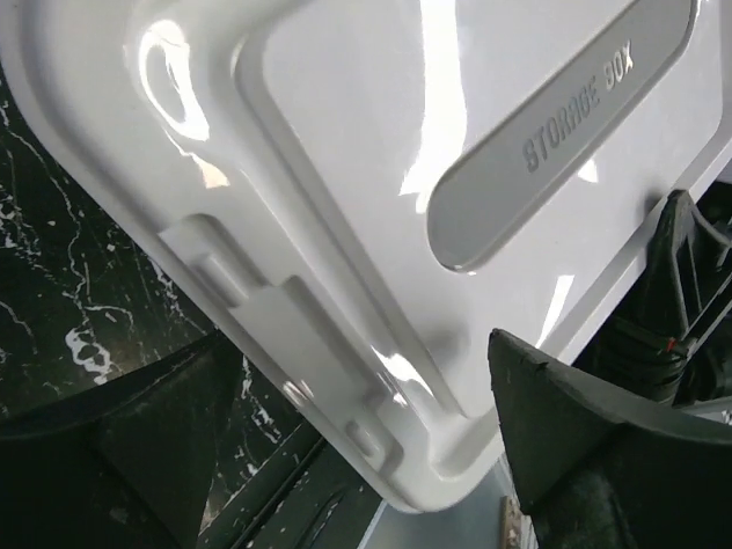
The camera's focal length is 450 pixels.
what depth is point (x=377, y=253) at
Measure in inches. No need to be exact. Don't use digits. five inches
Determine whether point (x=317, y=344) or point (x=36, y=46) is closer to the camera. point (x=36, y=46)
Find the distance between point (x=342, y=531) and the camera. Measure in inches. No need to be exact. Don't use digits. twenty inches
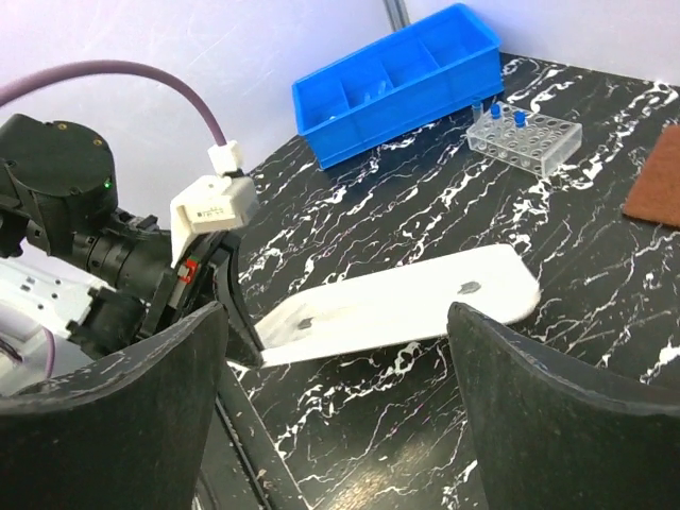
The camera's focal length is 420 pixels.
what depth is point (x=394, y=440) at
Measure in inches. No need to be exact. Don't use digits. seventeen inches
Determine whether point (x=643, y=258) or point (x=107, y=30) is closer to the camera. point (x=643, y=258)
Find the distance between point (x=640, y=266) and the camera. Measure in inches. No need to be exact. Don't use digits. seventeen inches
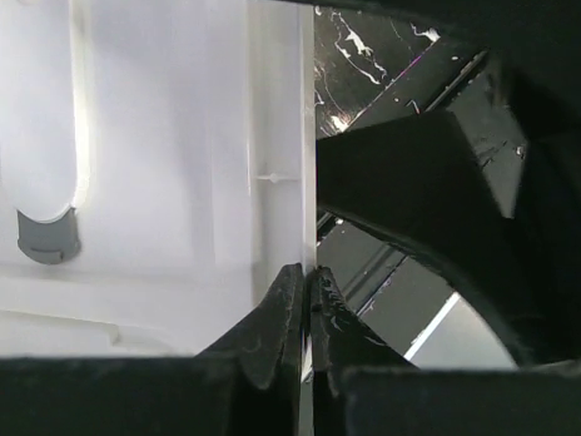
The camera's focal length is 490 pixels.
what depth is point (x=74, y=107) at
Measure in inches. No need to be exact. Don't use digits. seven inches
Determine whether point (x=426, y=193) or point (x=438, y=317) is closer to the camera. point (x=426, y=193)
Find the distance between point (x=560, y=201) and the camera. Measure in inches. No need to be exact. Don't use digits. five inches
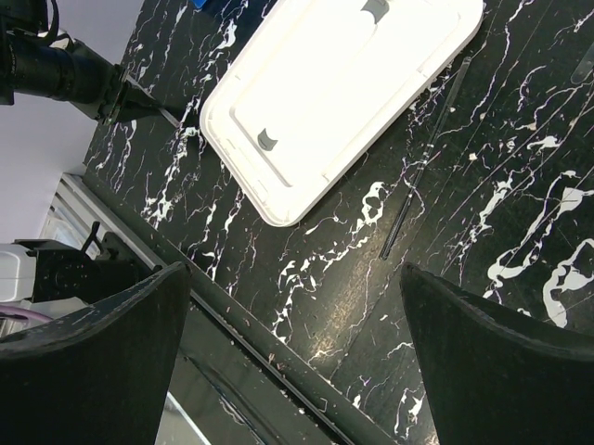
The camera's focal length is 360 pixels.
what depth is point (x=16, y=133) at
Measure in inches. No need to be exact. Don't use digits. twenty-four inches
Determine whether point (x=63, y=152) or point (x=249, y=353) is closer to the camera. point (x=249, y=353)
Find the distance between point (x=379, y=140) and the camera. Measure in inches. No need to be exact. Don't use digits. fourteen inches
